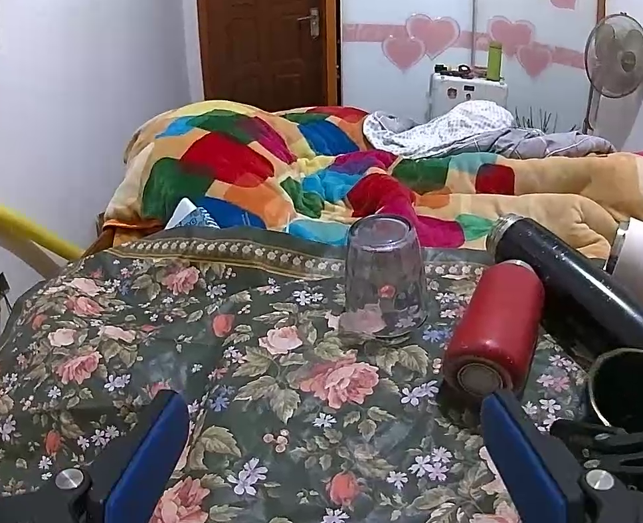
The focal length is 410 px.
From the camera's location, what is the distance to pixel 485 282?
0.300 meters

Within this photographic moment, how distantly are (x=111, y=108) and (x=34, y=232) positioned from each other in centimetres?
84.8

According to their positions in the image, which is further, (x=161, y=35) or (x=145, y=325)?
(x=161, y=35)

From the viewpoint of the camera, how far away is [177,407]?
10.2cm

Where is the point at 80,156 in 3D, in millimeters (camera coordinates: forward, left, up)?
(1461, 1008, 451)

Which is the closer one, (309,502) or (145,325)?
(309,502)

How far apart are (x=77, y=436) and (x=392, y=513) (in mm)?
271

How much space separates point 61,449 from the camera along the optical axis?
0.923ft

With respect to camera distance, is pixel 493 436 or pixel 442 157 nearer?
pixel 493 436

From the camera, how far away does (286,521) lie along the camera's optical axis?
0.206 m

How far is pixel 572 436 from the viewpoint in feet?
0.549

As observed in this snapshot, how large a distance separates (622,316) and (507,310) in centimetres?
10.4

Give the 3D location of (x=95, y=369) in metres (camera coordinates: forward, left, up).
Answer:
(0.338, 0.217, -0.099)

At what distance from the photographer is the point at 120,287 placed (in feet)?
1.863

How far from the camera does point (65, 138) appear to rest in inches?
52.69

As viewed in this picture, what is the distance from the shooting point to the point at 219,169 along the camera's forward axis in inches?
27.54

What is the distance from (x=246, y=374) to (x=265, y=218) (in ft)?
1.219

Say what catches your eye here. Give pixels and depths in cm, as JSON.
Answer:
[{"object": "flowered cloth", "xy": [268, 489], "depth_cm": 22.5}, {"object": "patchwork quilt", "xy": [268, 170], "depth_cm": 76.5}]
